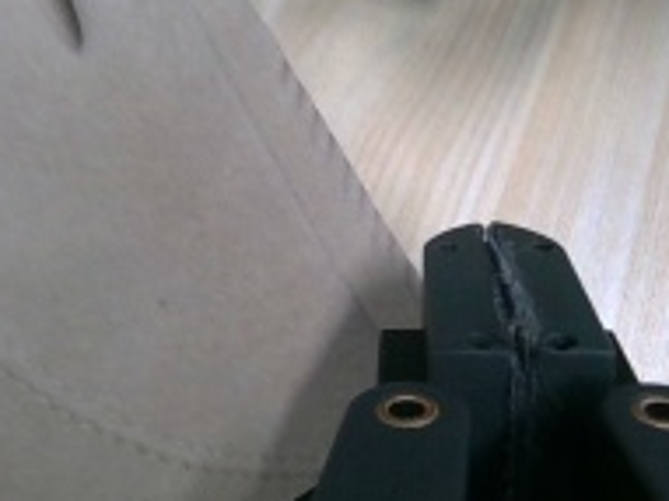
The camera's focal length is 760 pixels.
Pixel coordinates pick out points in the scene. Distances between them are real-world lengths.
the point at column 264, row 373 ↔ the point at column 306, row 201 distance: 33 mm
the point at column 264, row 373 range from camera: 104 mm
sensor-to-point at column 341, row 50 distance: 158 mm
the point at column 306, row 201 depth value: 126 mm
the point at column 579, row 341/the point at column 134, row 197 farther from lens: the point at column 134, row 197
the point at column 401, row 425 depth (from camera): 70 mm
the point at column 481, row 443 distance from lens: 78 mm
